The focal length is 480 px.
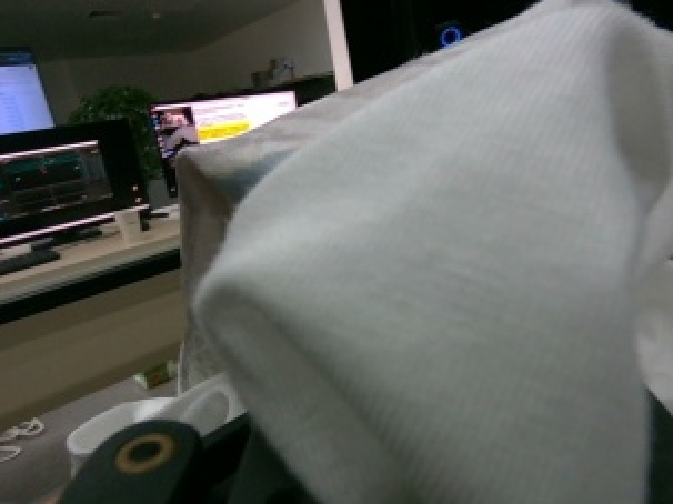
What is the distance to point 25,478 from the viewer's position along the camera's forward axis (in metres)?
1.512

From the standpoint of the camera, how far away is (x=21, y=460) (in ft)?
5.242

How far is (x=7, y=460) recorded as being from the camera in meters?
1.609

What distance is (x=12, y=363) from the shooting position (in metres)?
1.230

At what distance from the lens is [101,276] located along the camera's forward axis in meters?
1.115

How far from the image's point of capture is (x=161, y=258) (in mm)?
1208

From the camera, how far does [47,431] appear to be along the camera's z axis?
173.5cm

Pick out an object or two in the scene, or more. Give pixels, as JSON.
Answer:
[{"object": "white cloth", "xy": [467, 271]}]

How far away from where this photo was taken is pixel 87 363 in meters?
1.350
